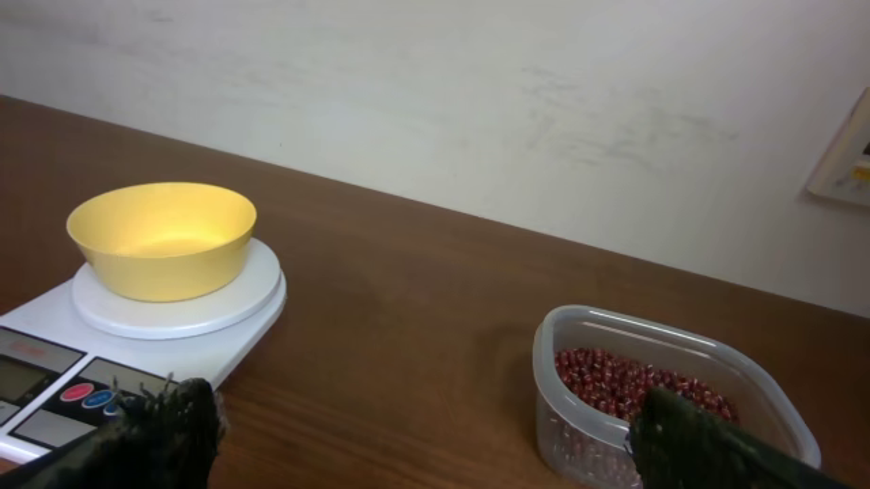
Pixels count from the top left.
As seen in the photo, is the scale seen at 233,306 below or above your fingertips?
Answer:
In the photo, the scale seen at 233,306 is above the fingertips.
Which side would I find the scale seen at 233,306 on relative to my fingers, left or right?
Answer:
My answer: left.
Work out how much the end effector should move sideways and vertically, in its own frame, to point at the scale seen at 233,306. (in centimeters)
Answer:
You'd move 14.5cm to the left and 10.3cm down.
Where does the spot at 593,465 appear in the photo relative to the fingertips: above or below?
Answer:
In the photo, the spot at 593,465 is below the fingertips.
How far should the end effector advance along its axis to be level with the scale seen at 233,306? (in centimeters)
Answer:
19.9cm.
